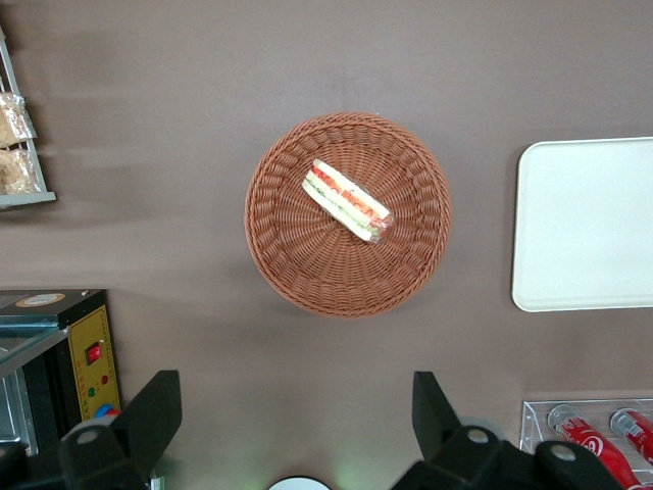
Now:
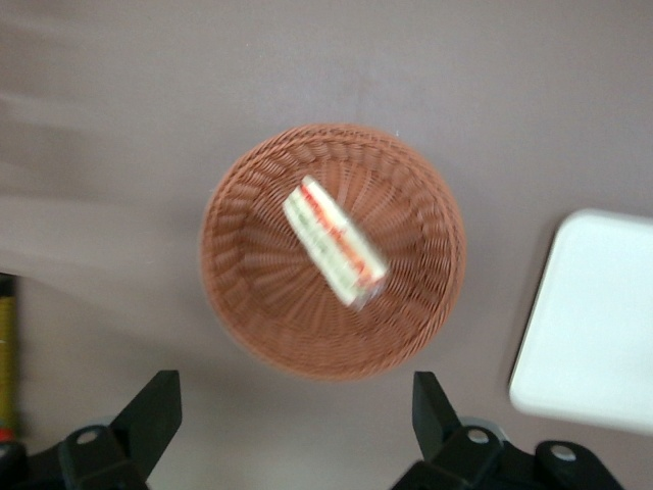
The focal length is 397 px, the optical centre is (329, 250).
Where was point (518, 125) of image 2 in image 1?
[468, 86]
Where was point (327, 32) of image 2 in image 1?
[307, 49]
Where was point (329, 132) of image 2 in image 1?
[325, 121]
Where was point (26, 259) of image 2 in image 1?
[111, 274]
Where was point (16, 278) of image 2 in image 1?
[105, 291]
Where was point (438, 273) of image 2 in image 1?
[432, 212]
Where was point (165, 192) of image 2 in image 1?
[209, 197]
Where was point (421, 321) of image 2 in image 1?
[427, 252]
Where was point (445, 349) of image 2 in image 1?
[453, 276]
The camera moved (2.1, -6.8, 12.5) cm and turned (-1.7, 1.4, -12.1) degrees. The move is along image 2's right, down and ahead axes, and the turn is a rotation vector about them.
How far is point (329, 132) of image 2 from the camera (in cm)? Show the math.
In image 1: (325, 121)
Lens distortion: small
Without the rotation = (325, 121) rotated by (1.7, -1.4, 12.1) degrees = (344, 109)
Shift in y = 109 - 132 = -23 px
Pixels from centre = 109 - 250 = -141 px
Depth = (focal length * move down - pixels from centre * move ahead) / shift = (397 * (-6.8) - (-141) * 12.5) / (-23) = (-2699.6 - (-1762.5)) / (-23) = -937.1 / (-23) = 40.7 cm
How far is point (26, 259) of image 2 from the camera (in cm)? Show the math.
In image 1: (111, 274)
Lens distortion: small
Without the rotation = (111, 274) rotated by (1.7, -1.4, 12.1) degrees = (99, 215)
Shift in x = 99 - 26 = 73 px
Pixels from centre = 99 - 329 = -230 px
Depth = (focal length * move right - pixels from centre * move ahead) / shift = (397 * 2.1 - (-230) * 12.5) / 73 = (833.7 - (-2875)) / 73 = 3708.7 / 73 = 50.8 cm
